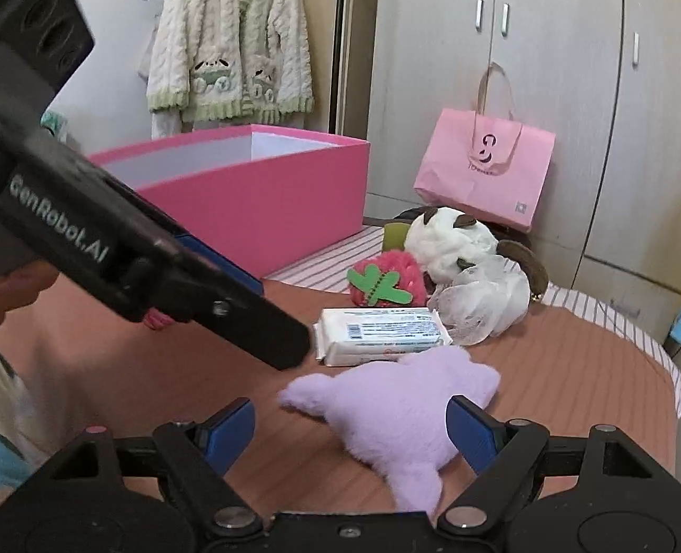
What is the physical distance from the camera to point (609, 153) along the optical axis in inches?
31.58

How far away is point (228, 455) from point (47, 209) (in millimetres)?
84

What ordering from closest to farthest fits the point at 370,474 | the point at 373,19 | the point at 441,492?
the point at 441,492 → the point at 370,474 → the point at 373,19

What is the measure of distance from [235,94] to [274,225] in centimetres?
93.9

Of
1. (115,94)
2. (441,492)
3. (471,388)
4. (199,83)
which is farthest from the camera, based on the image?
(115,94)

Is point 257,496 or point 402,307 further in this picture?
point 402,307

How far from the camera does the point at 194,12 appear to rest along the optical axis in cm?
90.5

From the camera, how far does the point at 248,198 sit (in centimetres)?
30.6

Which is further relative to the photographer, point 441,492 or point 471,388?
point 471,388

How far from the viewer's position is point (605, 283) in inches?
36.05

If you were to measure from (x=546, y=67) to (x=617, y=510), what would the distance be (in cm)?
108.2

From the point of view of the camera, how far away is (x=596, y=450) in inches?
2.63

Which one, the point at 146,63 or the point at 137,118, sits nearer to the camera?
the point at 146,63

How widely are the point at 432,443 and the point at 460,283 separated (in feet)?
0.561

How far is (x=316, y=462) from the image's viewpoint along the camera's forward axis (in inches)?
7.10

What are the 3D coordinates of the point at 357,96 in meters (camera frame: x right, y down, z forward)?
(0.056, -0.655, 1.314)

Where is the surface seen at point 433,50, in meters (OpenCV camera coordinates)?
(0.255, -0.647, 0.956)

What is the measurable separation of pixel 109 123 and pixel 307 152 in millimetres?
1489

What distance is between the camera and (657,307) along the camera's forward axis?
838 mm

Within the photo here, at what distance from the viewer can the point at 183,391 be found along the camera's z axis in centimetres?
21.6

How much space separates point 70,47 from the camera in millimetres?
121

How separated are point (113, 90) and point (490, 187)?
1.489 metres

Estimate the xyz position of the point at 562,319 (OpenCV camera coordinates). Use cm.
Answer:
(21.0, 3.6, 32.8)
